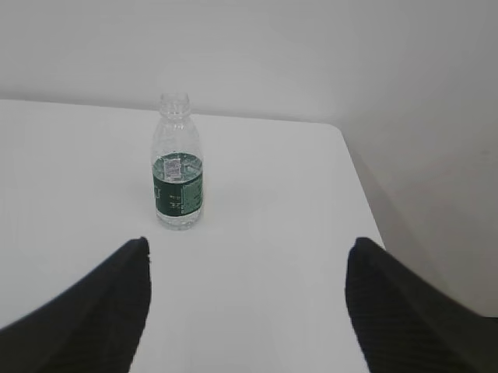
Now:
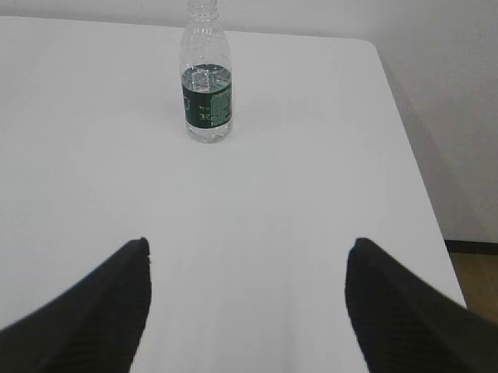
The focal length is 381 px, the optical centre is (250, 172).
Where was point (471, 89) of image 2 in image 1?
[430, 168]
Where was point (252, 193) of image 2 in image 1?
[224, 285]
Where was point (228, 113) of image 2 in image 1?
[199, 200]
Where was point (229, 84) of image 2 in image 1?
[200, 173]
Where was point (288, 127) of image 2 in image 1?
[259, 211]
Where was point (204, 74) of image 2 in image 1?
[175, 162]
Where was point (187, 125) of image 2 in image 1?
[157, 213]
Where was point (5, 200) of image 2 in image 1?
out of view
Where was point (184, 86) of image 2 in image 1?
[155, 176]
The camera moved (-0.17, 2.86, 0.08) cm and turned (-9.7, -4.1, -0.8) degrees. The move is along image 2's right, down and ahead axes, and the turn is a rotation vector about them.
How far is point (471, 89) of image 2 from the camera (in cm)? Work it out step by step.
Same point in image 1: (430, 168)
Lens distortion: small
Corrected for the turn = (430, 168) rotated by (9.7, 4.1, 0.8) degrees = (468, 104)
Shift in y = 104 - 89 = 15 px
Pixels from centre = 104 - 172 = -68 px
Depth = (focal length * move down - pixels from centre * move ahead) / shift = (381 * 2.86 - (-68) * 0.08) / 15 = (1089.66 - (-5.44)) / 15 = 1095.1 / 15 = 73.0 cm
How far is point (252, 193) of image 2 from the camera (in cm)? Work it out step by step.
Same point in image 1: (224, 285)
Lens distortion: small
Corrected for the turn = (224, 285) rotated by (9.7, 4.1, 0.8) degrees = (251, 217)
Shift in y = 217 - 193 = 24 px
Pixels from centre = 217 - 172 = 45 px
Depth = (focal length * move down - pixels from centre * move ahead) / shift = (381 * 2.86 - 45 * 0.08) / 24 = (1089.66 - 3.6) / 24 = 1086.06 / 24 = 45.3 cm
